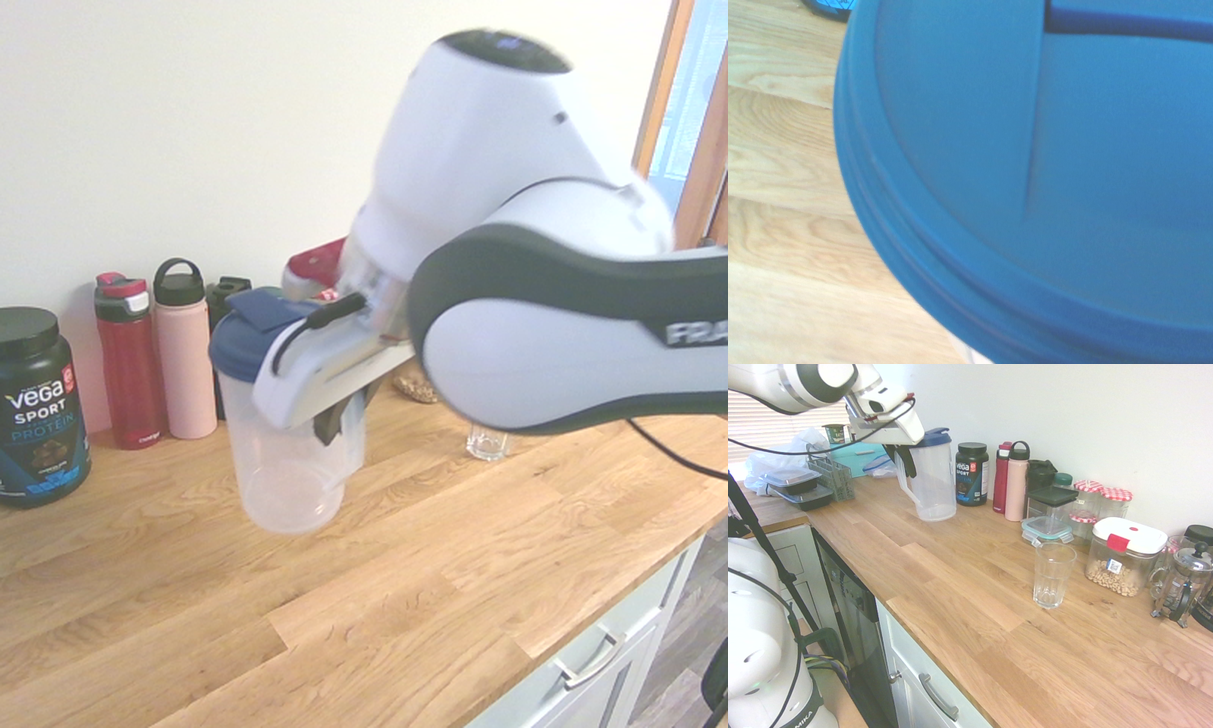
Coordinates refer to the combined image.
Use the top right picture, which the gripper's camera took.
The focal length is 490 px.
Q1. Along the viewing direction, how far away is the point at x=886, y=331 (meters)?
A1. 0.371 meters

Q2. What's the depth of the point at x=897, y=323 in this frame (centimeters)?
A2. 37.4 centimeters

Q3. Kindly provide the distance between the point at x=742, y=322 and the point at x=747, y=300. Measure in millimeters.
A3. 17 millimeters

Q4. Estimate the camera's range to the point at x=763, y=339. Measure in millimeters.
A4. 359 millimeters

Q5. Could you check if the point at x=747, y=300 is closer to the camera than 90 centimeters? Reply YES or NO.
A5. YES

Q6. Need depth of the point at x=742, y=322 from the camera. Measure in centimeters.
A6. 36.2 centimeters

